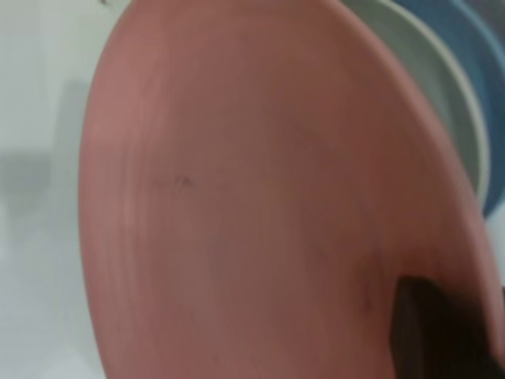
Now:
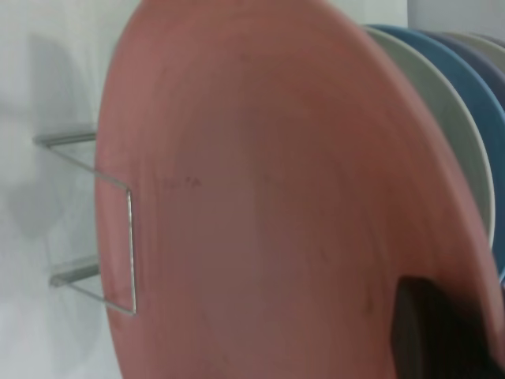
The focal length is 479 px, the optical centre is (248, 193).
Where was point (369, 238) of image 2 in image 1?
[286, 164]
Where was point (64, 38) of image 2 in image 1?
[75, 60]
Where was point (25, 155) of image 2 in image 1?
[64, 163]
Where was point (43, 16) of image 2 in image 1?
[54, 46]
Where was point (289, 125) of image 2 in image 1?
[219, 85]
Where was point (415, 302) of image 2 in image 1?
on the gripper
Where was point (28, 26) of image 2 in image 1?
[44, 57]
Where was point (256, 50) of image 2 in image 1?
[179, 30]
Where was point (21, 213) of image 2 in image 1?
[70, 210]
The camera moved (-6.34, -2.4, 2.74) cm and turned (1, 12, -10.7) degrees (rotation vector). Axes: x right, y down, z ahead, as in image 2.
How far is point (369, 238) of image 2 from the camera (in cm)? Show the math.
Same point in image 1: (286, 164)
Lens distortion: small
Without the rotation = (286, 164) rotated by (-1, -12, 10.7) degrees = (190, 170)
Parallax in x = 190 - 369 = -179 px
Pixels from centre = 190 - 248 = -58 px
Depth = (focal length × move right - pixels from centre × move ahead) / parallax = (479 × (-6.34) - (-58) × 2.74) / (-179) = (-3036.86 - (-158.92)) / (-179) = -2877.94 / (-179) = 16.1 cm
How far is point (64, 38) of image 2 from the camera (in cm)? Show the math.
Same point in image 1: (75, 60)
Lens distortion: small
Without the rotation = (75, 60) rotated by (-1, -12, 10.7) degrees = (-16, 14)
Parallax in x = -16 - 64 = -80 px
Pixels from centre = -16 - 248 = -264 px
Depth = (focal length × move right - pixels from centre × move ahead) / parallax = (479 × (-6.34) - (-264) × 2.74) / (-80) = (-3036.86 - (-723.36)) / (-80) = -2313.5 / (-80) = 28.9 cm
